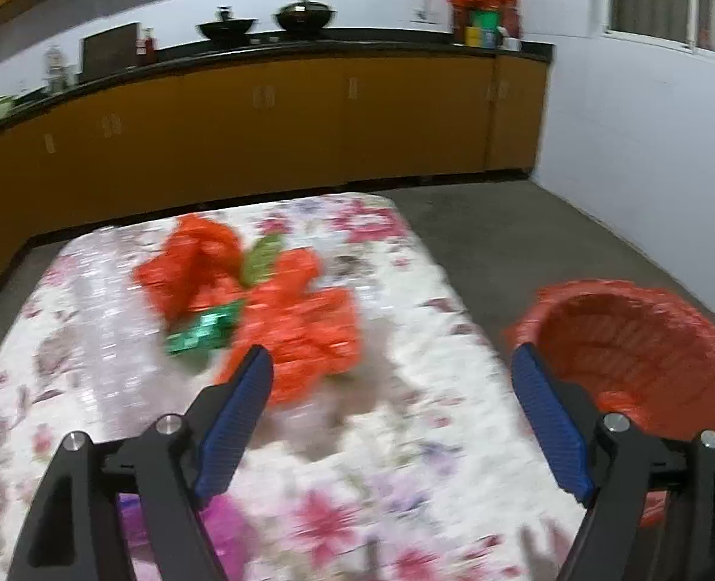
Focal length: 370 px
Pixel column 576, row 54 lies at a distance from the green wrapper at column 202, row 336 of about 2.063 metres.
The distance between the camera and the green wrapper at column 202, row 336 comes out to 0.282 metres.
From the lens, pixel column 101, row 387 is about 0.201 metres away.
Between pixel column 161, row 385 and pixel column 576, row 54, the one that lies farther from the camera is pixel column 576, row 54.
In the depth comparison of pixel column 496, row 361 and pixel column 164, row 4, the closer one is pixel column 496, row 361.
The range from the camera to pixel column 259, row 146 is 1.556 metres.
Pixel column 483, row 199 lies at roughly 1.772 metres from the camera.
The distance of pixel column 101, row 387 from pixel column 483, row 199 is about 1.854 metres.
